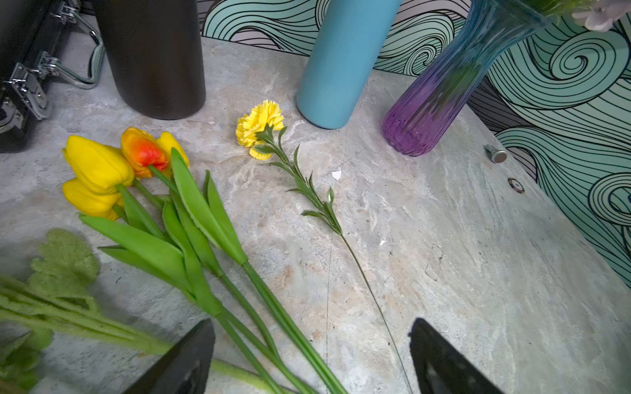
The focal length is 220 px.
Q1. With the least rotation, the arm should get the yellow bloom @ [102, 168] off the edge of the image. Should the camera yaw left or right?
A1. right

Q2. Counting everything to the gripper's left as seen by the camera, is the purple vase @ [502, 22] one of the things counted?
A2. no

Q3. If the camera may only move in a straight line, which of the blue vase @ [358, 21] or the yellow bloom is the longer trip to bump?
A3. the blue vase

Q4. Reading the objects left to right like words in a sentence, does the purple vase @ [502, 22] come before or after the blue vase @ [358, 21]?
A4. after

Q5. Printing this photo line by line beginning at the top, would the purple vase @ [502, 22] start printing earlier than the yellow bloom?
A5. yes

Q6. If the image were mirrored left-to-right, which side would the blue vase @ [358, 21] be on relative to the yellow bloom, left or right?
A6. left

